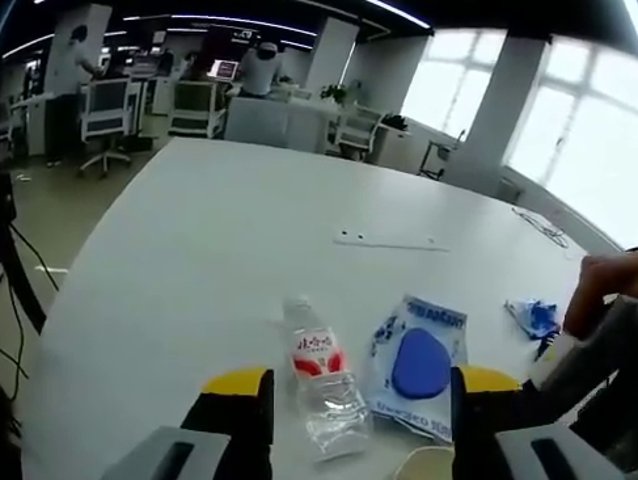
**Please verify whether the lens is less than 0.1m from point (190,308). Return a boolean.**
False

**What's the straight distance from the tabletop at (224,238) over to the blue-and-white packet at (418,365) in m?**
Just about 0.34m.

**Let me know how far beyond the blue-and-white packet at (418,365) point (412,161) sits along the viewing direction. I need it in m.**
Close to 3.18m.

**How far does the camera sit from point (486,108) in m?**
It's roughly 2.52m from the lens.

**Tell me how far into the scene the tabletop at (224,238) sits, measured from the camera. I need it in m.**
Estimated at 0.43m.

**Which of point (406,51) and point (363,92) is at the greater distance from the camera?**
Point (363,92).

